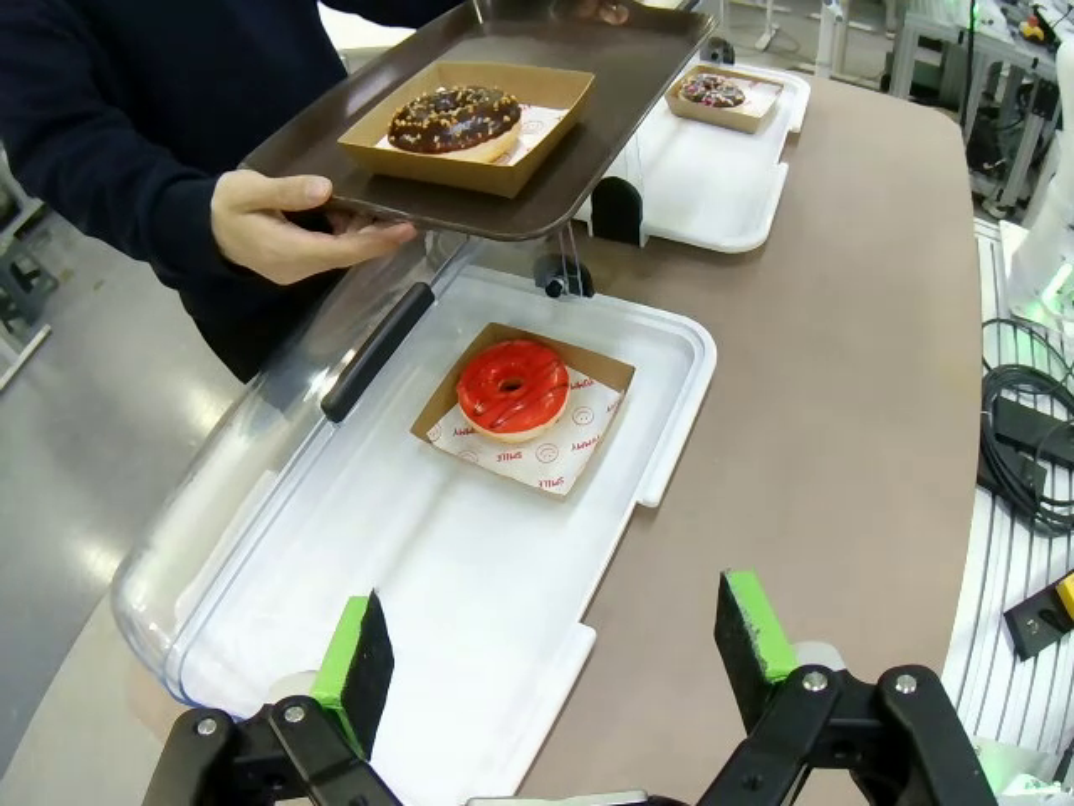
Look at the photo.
Q1. If the chocolate donut @ (710,91) were knocked straight sideways toward the farther of the photo's left and right edges, which edge would it head for, left or right? Return JSON.
A1. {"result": "left"}

Q2. Claim one: the dark sprinkled donut @ (457,118) sits left of the chocolate donut @ (710,91). Claim two: the dark sprinkled donut @ (457,118) sits right of the chocolate donut @ (710,91). Which claim is false, the first claim or the second claim? Return JSON.
A2. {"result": "the second claim"}

Q3. If a lamp at the camera lit two equally pale objects, which would get more light, the red donut @ (512,390) or the chocolate donut @ (710,91)? Return JSON.
A3. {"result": "the red donut"}

